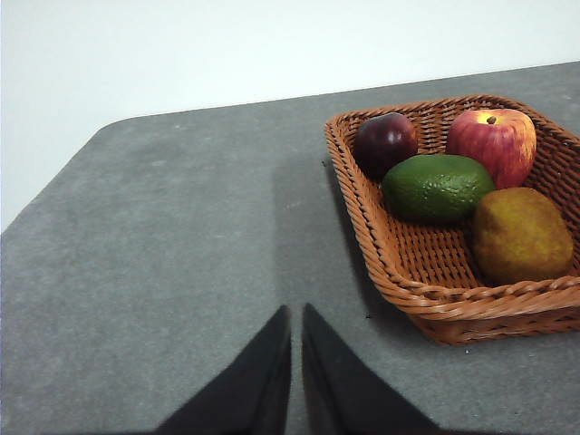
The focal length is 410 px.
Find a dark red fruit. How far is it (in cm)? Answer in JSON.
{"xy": [384, 141], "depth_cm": 37.7}
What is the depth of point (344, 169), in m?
0.331
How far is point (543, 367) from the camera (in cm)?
23.2
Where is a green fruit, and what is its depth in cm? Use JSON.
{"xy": [438, 187], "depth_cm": 31.0}
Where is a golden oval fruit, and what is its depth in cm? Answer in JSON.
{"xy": [520, 234], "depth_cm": 25.9}
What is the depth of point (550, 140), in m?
0.342
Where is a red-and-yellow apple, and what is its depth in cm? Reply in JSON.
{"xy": [494, 140], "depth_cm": 32.6}
